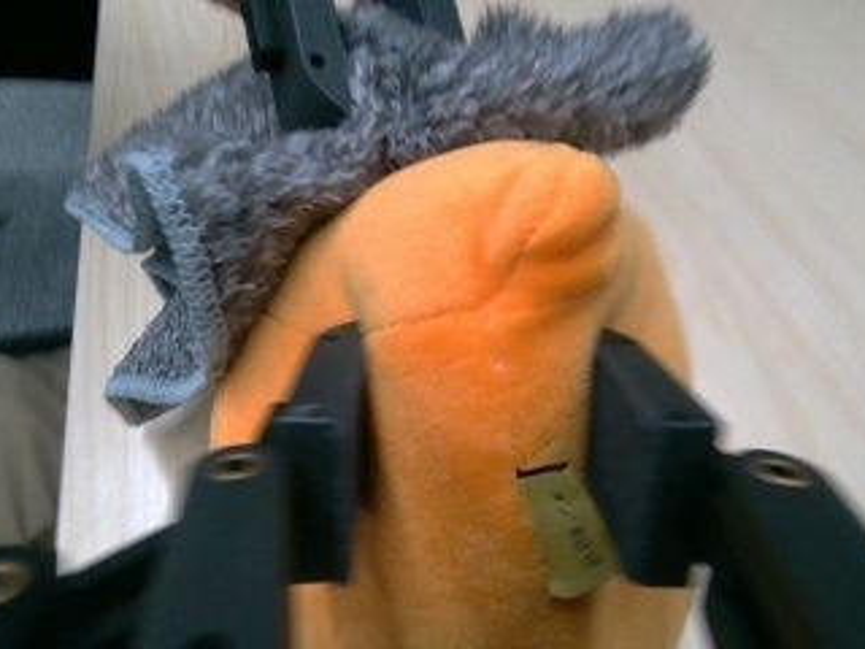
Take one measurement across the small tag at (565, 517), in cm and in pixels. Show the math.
Actual size ~ 1.9 cm
Edges: (551, 465), (587, 593)
Apparent size = sqrt((587 - 551)**2 + (593 - 465)**2) = 133 px
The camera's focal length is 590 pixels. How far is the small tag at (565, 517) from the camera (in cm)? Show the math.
Distance from the camera = focal length * actual size / apparent size = 590 * 1.9 / 133 = 8.4 cm
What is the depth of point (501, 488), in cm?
8.4
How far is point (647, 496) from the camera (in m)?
0.07
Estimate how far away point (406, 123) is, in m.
0.11
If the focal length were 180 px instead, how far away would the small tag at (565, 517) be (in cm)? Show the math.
Distance from the camera = focal length * actual size / apparent size = 180 * 1.9 / 133 = 2.6 cm
